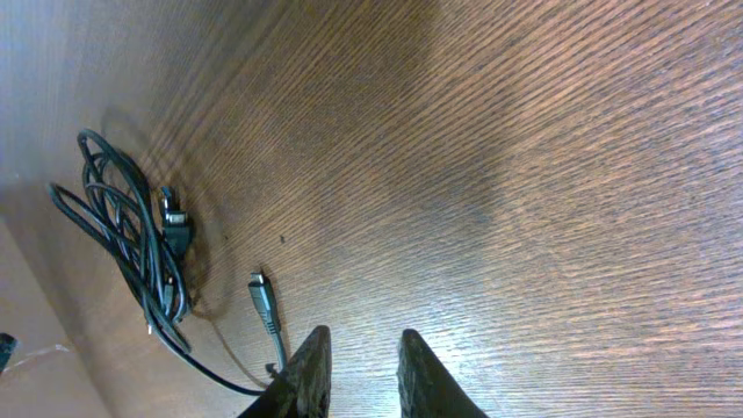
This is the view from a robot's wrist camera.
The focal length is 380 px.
### How far should I advance the hand so its fingertips are level with the loose plug at pixel <261, 295>?
13.0 cm

### Which side would I find the loose plug at pixel <261, 295> on relative to my fingers, left or right?
Left

